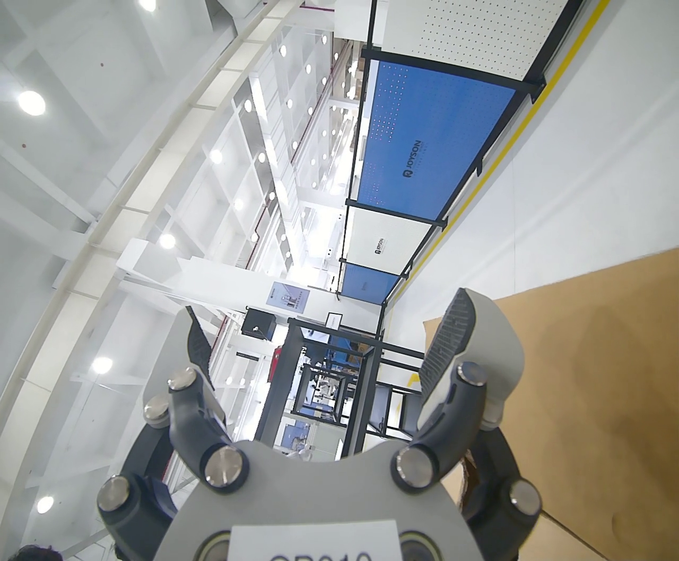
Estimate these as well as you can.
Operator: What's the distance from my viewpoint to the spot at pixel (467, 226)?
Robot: 2.27 m
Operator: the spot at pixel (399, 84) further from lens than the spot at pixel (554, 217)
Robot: Yes
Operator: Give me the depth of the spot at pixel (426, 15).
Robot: 1.36 m
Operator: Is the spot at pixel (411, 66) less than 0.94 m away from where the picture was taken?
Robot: No
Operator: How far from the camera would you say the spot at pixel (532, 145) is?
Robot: 1.51 m
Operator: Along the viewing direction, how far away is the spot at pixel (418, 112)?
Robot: 1.89 m
